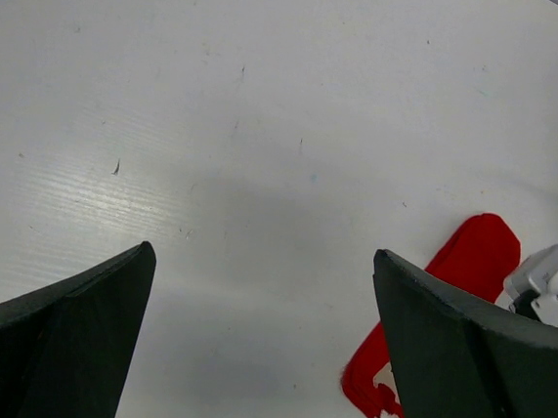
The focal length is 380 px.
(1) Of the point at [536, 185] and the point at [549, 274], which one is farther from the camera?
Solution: point at [536, 185]
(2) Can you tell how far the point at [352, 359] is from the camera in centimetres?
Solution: 35.4
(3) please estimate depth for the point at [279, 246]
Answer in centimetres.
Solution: 34.7
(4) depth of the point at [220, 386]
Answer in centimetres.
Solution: 31.5
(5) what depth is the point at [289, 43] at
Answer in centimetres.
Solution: 37.8
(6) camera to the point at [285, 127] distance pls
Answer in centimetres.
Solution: 36.5
